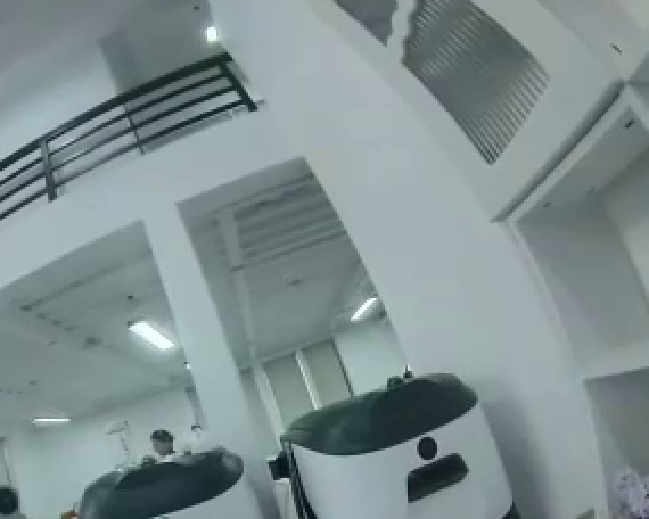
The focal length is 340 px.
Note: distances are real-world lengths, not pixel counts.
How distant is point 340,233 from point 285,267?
0.71 meters

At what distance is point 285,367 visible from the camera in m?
5.81

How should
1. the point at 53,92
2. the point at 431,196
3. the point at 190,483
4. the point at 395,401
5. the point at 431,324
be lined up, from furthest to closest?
the point at 53,92 → the point at 431,324 → the point at 431,196 → the point at 395,401 → the point at 190,483

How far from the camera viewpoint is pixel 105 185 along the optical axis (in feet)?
6.15

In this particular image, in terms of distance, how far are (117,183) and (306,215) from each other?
62.35 inches

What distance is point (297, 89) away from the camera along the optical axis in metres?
1.79

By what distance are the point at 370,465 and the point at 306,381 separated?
17.334 feet

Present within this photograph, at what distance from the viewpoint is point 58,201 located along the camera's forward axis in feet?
5.91

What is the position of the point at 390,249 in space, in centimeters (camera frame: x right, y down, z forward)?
(26.7, -4.4, 153.4)

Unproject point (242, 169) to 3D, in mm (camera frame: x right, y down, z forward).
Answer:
(-436, -525, 2012)

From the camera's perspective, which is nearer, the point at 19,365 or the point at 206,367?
the point at 206,367

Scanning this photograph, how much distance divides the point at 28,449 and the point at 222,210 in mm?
5258

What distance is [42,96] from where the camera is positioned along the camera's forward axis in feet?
8.32

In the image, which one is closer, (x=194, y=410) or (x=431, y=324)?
(x=431, y=324)

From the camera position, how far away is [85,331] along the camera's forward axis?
2897 mm

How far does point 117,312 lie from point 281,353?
3.41m

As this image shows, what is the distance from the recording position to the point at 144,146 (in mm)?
2309

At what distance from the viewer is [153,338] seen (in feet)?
10.46

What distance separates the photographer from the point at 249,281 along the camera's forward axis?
11.843 ft

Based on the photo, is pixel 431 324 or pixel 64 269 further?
pixel 64 269

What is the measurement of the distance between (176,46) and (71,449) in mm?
5623

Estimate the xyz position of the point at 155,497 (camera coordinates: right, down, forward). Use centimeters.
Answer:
(-35.8, 55.8, 61.2)

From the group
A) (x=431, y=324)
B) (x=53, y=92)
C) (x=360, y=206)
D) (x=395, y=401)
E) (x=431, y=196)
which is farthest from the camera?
(x=53, y=92)
